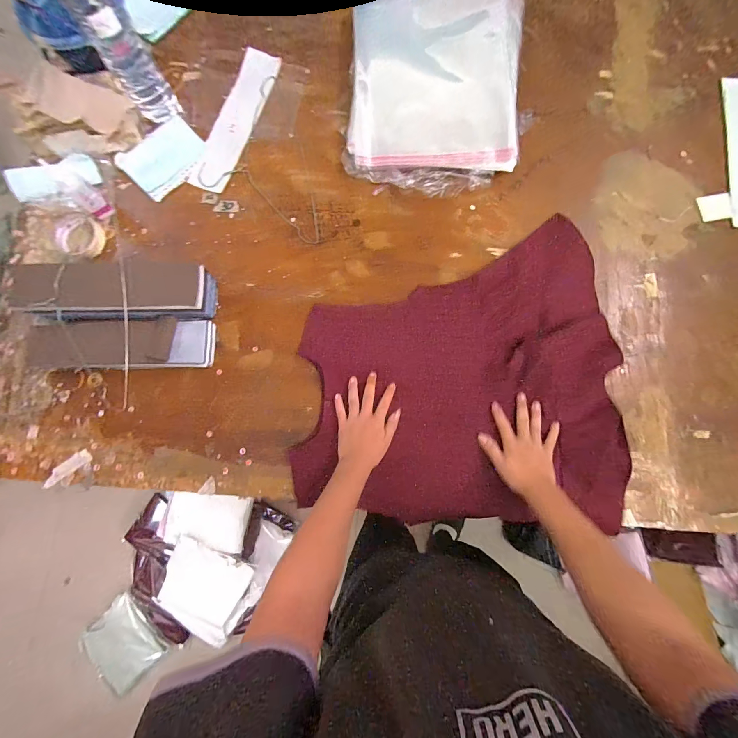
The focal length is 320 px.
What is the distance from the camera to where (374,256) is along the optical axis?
2.118ft

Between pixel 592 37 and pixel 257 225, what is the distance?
2.562ft

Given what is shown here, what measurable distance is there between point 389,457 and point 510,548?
2.968ft

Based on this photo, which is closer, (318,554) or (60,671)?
(318,554)

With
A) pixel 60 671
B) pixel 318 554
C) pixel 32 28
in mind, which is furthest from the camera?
pixel 60 671

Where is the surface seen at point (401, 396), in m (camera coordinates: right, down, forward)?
(0.060, 0.051, 0.600)

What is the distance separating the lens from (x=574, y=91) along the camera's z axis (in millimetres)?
675

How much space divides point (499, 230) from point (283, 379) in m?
0.508

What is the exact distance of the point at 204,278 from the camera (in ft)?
1.916

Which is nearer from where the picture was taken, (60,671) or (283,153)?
(283,153)

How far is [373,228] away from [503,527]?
1144mm

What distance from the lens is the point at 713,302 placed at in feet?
1.967

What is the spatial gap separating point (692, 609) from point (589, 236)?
112.6 centimetres

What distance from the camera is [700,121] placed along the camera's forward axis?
632mm

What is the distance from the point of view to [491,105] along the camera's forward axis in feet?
2.065

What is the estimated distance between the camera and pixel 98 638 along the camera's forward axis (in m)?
1.176

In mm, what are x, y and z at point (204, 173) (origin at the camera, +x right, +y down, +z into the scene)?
(-337, -402, 666)

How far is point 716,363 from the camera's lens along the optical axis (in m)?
0.581

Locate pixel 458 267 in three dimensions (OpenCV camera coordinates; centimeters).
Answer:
(17.4, -19.7, 62.9)

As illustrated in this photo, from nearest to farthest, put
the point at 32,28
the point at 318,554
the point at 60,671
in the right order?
the point at 318,554 → the point at 32,28 → the point at 60,671

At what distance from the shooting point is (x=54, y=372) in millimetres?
617

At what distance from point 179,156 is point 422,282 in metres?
0.561

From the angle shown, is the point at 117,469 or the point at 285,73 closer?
the point at 117,469
